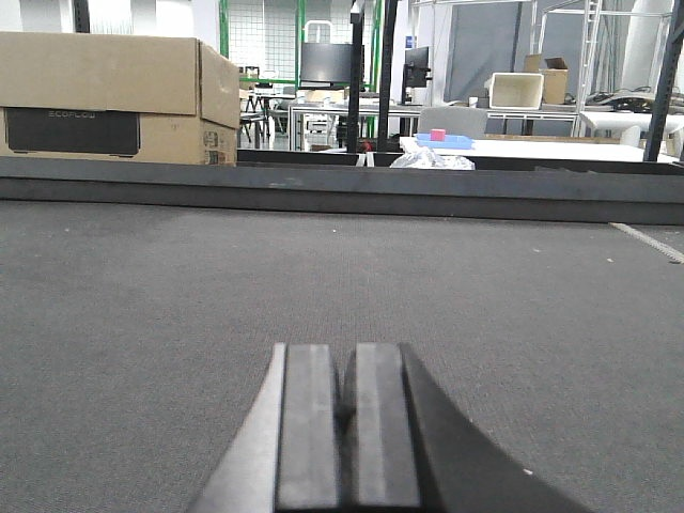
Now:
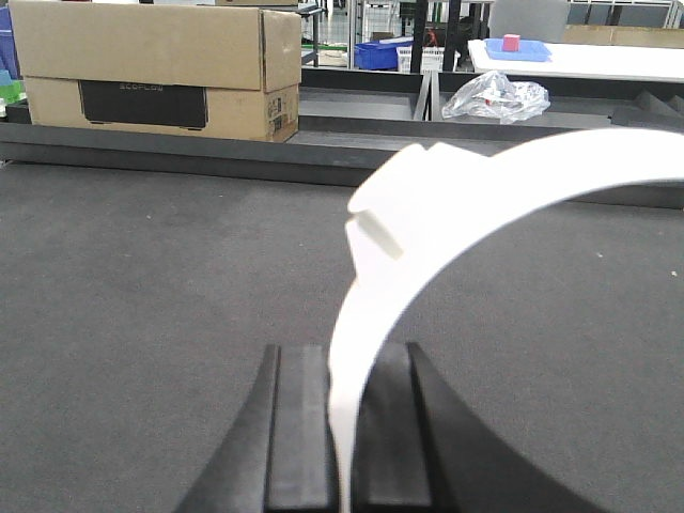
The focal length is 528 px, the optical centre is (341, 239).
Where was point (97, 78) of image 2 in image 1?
[25, 105]
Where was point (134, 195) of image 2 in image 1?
[53, 215]
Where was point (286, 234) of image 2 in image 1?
[219, 239]
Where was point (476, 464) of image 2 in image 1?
on the gripper
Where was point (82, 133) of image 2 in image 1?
[3, 160]
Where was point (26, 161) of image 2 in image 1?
out of view
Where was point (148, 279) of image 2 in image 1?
[57, 272]
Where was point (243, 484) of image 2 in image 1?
on the gripper
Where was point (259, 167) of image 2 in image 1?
[193, 194]
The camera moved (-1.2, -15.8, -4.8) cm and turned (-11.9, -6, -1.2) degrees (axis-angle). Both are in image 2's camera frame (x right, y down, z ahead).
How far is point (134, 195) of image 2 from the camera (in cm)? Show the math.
In image 1: (53, 215)
Lens distortion: small
With the camera's turn undone = (53, 215) rotated by (11.9, 6, 1.2) degrees = (115, 101)
Shift in y = 101 - 195 = -94 px
Pixels from centre = 101 - 239 = -138 px
Depth = (focal length * move down - pixels from centre * move ahead) / shift = (528 * (-15.8) - (-138) * (-4.8)) / (-94) = (-8342.4 - 662.4) / (-94) = -9004.8 / (-94) = 95.8 cm
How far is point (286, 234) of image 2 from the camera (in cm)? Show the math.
In image 1: (219, 239)
Lens distortion: small
With the camera's turn undone = (219, 239) rotated by (11.9, 6, 1.2) degrees = (275, 127)
Shift in y = 127 - 234 = -107 px
Pixels from centre = 127 - 239 = -112 px
Depth = (focal length * move down - pixels from centre * move ahead) / shift = (528 * (-15.8) - (-112) * (-4.8)) / (-107) = (-8342.4 - 537.6) / (-107) = -8880 / (-107) = 83.0 cm
